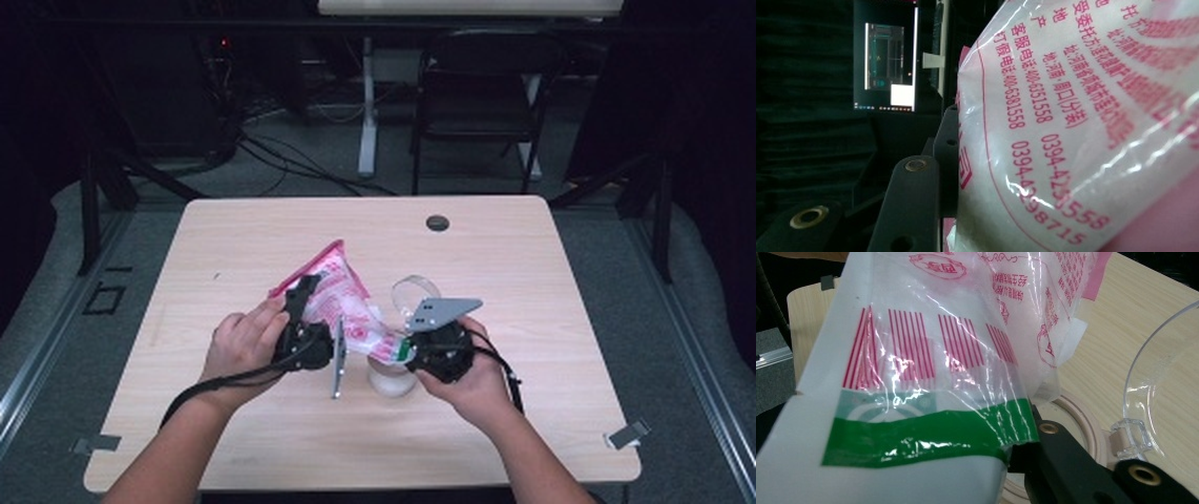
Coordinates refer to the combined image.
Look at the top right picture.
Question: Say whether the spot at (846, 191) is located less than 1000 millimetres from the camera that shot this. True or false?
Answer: false

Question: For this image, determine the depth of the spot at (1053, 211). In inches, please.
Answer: 2.6 inches

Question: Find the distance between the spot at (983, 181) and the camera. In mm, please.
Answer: 78 millimetres

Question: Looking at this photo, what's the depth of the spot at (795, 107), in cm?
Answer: 225.8 centimetres

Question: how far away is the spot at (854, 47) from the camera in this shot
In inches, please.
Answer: 72.5 inches

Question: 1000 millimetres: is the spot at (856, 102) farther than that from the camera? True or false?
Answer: true

